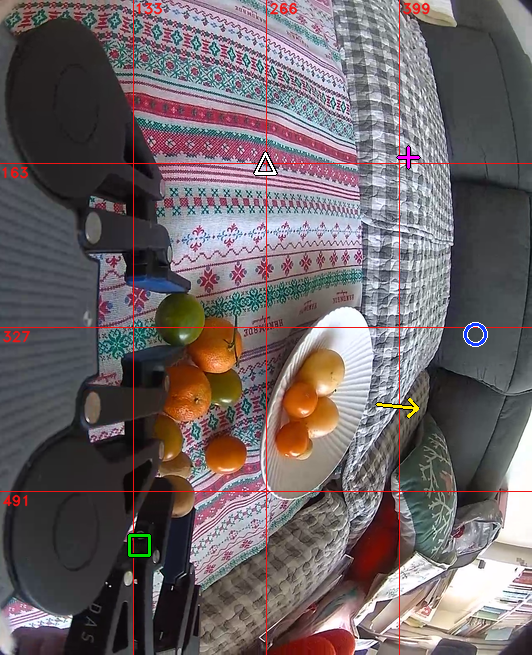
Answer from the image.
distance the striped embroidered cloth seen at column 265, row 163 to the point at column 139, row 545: 27.1 centimeters
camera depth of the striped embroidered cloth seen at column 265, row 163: 22.7 centimeters
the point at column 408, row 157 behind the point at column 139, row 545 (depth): 22.1 centimeters
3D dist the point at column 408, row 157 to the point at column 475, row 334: 60.9 centimeters
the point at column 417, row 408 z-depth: 69.6 centimeters
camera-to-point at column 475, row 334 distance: 68.8 centimeters
